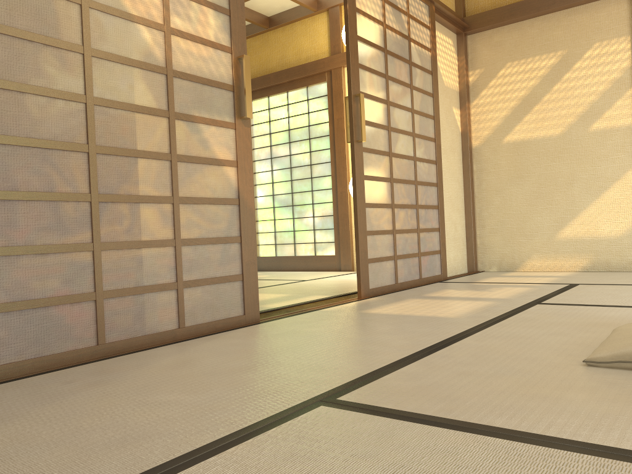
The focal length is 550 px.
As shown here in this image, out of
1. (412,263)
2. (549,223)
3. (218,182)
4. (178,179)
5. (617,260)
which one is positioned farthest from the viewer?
(549,223)

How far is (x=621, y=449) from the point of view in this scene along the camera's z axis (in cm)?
98

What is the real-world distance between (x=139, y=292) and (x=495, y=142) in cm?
387

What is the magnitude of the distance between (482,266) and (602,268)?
3.33 ft

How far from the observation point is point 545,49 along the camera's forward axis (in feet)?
15.6

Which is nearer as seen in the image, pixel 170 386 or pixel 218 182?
pixel 170 386

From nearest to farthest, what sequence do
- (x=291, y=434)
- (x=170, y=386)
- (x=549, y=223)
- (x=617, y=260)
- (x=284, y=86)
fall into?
(x=291, y=434) < (x=170, y=386) < (x=617, y=260) < (x=549, y=223) < (x=284, y=86)

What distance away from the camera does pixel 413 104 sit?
4.14 metres

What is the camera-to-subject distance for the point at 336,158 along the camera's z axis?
19.7ft

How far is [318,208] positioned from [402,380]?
4.83 m

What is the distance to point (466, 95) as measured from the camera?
508 centimetres

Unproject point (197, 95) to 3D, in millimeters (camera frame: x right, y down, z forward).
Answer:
(-529, -630, 2435)

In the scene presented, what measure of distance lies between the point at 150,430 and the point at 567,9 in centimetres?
485

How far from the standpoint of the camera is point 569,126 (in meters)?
4.65

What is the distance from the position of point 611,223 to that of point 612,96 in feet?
3.39

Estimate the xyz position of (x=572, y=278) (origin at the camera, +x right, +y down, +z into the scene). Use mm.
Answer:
(1903, 305, 4062)

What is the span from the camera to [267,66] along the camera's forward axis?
664 centimetres

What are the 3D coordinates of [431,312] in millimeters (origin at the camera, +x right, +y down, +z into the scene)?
(571, 373, 2700)

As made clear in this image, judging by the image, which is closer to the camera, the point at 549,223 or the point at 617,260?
the point at 617,260

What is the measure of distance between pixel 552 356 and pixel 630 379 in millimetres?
298

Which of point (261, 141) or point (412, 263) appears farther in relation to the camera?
point (261, 141)

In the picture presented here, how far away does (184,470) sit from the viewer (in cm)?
98

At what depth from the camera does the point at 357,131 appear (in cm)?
347
